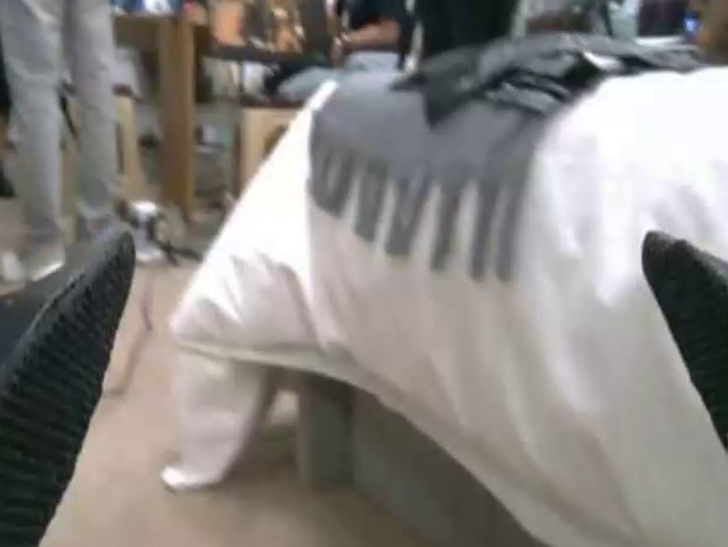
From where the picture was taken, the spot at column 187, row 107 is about 2.81 m away.
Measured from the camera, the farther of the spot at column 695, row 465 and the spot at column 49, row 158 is the spot at column 49, row 158.
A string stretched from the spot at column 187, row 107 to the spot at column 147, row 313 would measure 1.33 m.
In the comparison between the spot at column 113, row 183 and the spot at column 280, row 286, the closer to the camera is the spot at column 280, row 286.
